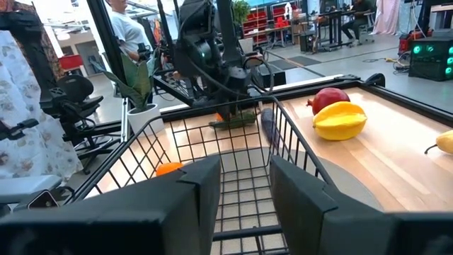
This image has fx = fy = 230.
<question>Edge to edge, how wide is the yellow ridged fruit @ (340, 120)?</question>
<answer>9.3 centimeters.</answer>
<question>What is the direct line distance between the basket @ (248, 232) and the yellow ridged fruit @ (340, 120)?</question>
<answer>35.5 centimeters.</answer>
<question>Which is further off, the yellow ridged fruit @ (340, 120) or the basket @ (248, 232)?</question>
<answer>The yellow ridged fruit.</answer>
